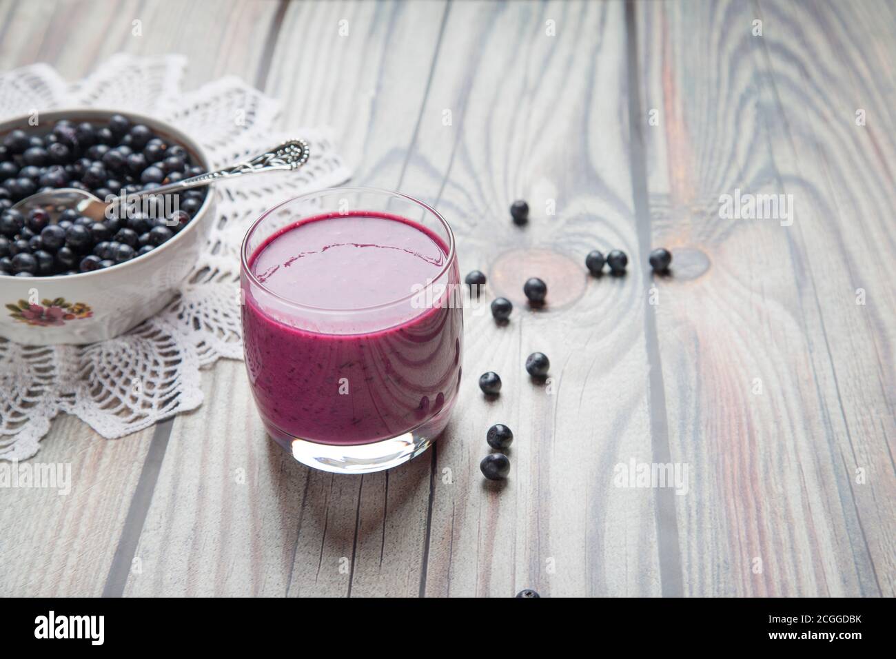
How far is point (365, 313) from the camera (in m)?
0.476
